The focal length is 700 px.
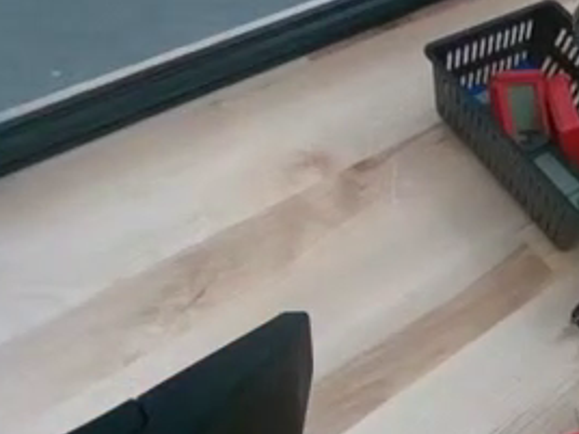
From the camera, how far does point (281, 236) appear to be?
40.8 cm

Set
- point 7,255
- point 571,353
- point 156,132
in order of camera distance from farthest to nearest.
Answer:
point 156,132 > point 7,255 > point 571,353

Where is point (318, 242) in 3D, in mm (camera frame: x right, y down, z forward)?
(18, 15, 406)

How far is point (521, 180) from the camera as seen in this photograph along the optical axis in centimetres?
39.5

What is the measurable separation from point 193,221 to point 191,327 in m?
0.065

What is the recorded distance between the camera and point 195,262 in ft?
1.311

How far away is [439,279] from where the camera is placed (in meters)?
0.391

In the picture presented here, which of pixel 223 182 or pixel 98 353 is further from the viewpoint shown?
pixel 223 182

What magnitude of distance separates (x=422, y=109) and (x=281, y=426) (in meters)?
0.394

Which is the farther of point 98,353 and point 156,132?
point 156,132

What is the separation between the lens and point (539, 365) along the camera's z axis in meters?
0.360

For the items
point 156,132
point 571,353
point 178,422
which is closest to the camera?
point 178,422

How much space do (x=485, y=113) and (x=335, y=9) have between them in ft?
0.499

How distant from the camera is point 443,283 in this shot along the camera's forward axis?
0.389 metres

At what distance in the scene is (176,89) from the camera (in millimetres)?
460

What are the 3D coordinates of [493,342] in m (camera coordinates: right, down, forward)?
(0.111, 0.069, 0.368)

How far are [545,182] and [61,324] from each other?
262 mm

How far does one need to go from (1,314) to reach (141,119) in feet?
0.455

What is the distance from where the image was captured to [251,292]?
389 millimetres

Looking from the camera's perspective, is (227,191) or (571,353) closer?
(571,353)

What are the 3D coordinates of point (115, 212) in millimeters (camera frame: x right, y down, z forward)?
(-94, -2, 418)

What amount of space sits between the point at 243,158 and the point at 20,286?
0.449 feet

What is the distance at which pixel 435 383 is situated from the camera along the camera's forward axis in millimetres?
357
